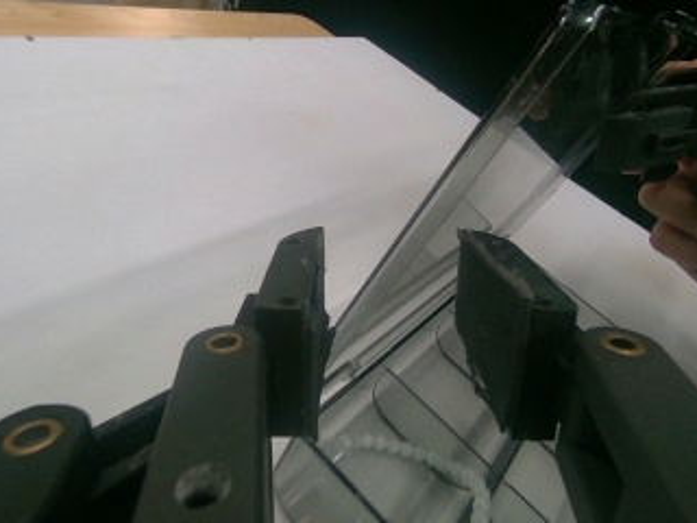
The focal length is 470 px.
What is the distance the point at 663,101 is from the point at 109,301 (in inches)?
10.57

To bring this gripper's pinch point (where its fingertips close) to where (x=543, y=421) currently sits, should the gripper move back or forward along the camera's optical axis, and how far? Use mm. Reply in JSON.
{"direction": "back", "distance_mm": 34}

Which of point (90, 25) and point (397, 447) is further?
point (90, 25)

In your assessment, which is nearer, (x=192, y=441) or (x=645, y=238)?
(x=192, y=441)

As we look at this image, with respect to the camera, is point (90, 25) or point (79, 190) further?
point (90, 25)

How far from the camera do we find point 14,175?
0.23 meters

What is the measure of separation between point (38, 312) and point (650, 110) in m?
0.28

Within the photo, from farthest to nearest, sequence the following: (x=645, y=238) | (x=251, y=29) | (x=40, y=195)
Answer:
(x=251, y=29) > (x=645, y=238) > (x=40, y=195)

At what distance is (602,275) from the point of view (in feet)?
1.26

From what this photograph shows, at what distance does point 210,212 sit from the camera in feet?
0.86

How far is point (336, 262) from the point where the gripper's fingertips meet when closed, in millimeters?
164

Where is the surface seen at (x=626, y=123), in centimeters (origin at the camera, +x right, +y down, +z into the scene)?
(11.7, -5.8, 19.8)

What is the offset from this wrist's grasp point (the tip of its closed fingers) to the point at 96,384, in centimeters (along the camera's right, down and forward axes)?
(-10.2, 4.3, 6.1)

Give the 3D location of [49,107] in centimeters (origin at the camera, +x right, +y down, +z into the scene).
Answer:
(-17.5, -9.0, 27.3)

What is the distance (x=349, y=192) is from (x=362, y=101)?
0.531ft

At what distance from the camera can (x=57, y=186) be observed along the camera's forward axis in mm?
233

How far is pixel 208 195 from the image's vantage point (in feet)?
0.90

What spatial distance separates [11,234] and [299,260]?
0.18 metres

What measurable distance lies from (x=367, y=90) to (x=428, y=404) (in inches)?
13.84

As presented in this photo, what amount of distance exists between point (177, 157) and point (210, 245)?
75 mm

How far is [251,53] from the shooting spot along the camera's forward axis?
0.44 metres

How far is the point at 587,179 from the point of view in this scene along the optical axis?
0.54 metres

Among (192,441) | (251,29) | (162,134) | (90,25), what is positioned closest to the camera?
(192,441)

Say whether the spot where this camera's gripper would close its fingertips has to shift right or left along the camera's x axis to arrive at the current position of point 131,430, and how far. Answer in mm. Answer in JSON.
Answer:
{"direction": "left", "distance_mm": 39}

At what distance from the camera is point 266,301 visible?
77 millimetres

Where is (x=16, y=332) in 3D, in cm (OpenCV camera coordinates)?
(-12.5, 2.7, 17.5)

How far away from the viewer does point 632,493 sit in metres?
0.05
